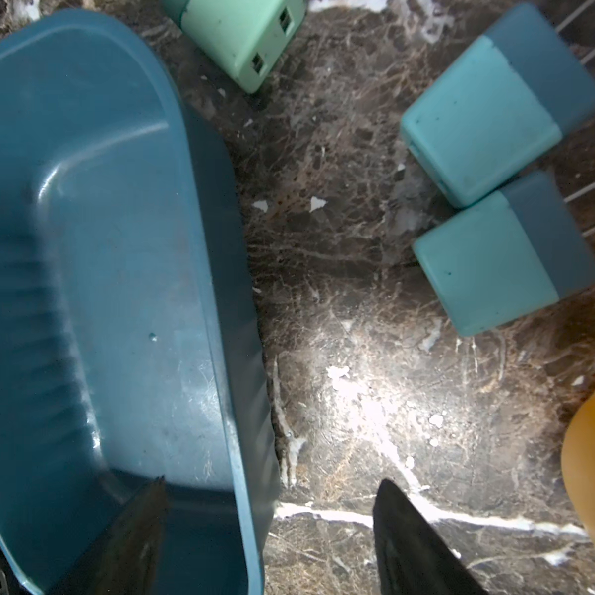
fingertip distance (the green plug) - 6.2 inches
remaining stroke from fingertips to the smooth teal bin located at 73,224 - 5.4 inches
finger alignment to the smooth teal bin located at 73,224 - 4.7 inches to the left, 1.5 inches up
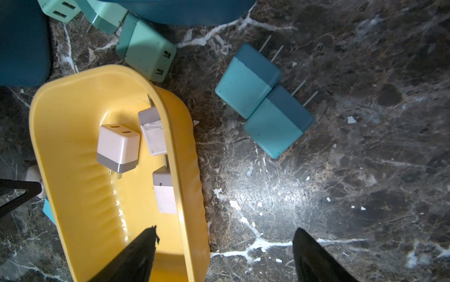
fingertip distance (the yellow tray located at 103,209) - 8.3 inches
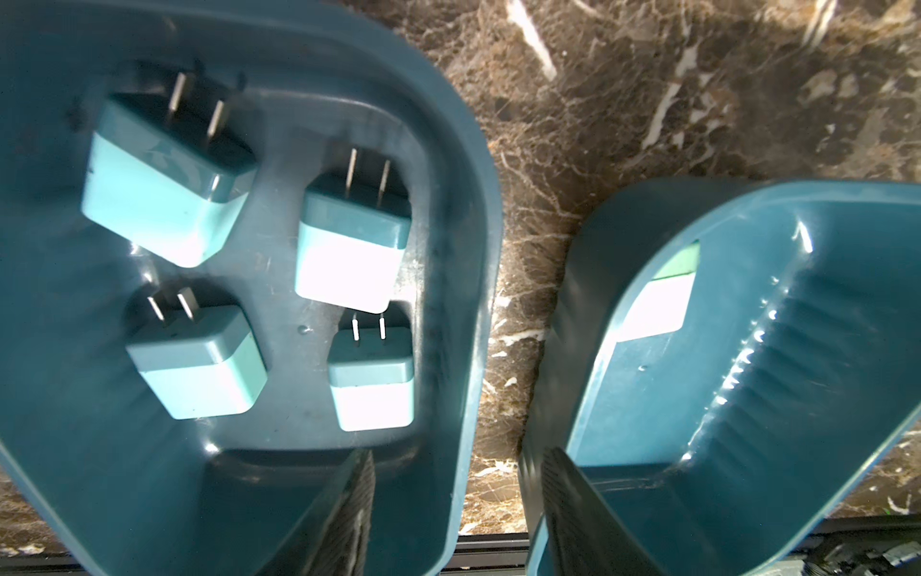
fingertip distance (the smooth teal bin located at 724,425) - 9.2 inches
